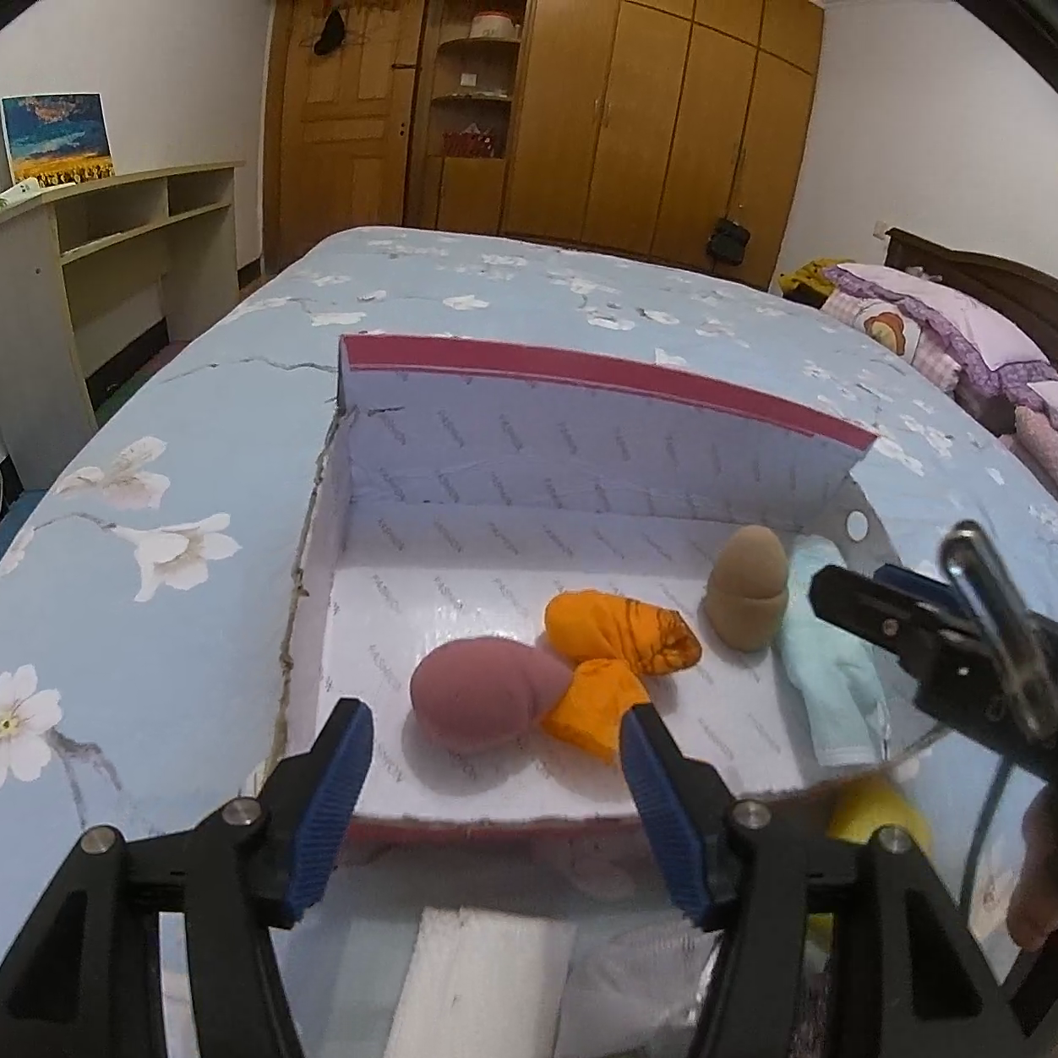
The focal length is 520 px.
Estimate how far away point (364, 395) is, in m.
0.202
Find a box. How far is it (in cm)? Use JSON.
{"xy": [488, 478], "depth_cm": 24.9}
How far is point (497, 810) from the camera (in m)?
0.167
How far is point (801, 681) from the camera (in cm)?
19.6
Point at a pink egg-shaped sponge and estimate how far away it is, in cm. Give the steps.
Position in the image: (478, 692)
Opposite edges: (415, 713), (563, 664)
Apparent span = sqrt((563 - 415)^2 + (713 - 664)^2) = 156 px
Actual span: about 5.1 cm
Distance from the camera = focal length * actual span / apparent span = 520 * 5.1 / 156 = 17.0 cm
